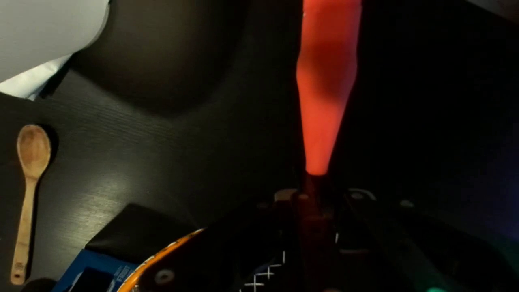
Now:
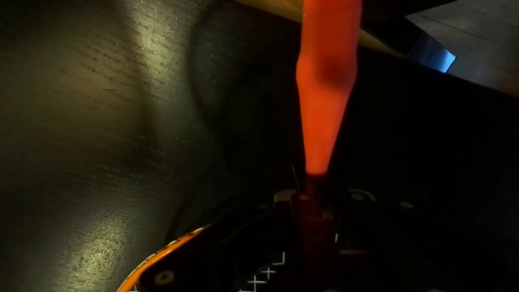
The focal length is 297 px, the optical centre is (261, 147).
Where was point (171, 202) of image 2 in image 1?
[252, 48]
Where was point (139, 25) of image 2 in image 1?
out of view
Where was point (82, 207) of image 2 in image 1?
[200, 49]
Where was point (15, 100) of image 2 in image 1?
out of view
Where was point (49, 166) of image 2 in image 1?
[184, 20]
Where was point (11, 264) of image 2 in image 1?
[153, 85]
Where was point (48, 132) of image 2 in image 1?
out of view
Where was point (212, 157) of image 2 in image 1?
[278, 19]
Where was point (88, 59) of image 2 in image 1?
out of view
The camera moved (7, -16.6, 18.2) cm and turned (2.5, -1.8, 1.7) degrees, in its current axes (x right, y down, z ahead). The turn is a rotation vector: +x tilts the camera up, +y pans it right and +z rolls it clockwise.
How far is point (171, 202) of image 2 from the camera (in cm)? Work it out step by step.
Same point in image 1: (252, 48)
Lens distortion: small
Without the rotation = (252, 48) rotated by (-2.5, 1.8, -1.7) degrees = (259, 62)
Parallax in y = 62 − 202 = -140 px
Pixels from centre = 62 − 147 = -85 px
Depth = (focal length × move down − pixels from centre × move ahead) ÷ parallax = (297 × (-16.6) − (-85) × 18.2) ÷ (-140) = (-4930.2 − (-1547)) ÷ (-140) = -3383.2 ÷ (-140) = 24.2 cm
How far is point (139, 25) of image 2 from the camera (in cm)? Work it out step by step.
Same point in image 1: out of view, so can't triangulate
Estimated depth ≈ 20.4 cm
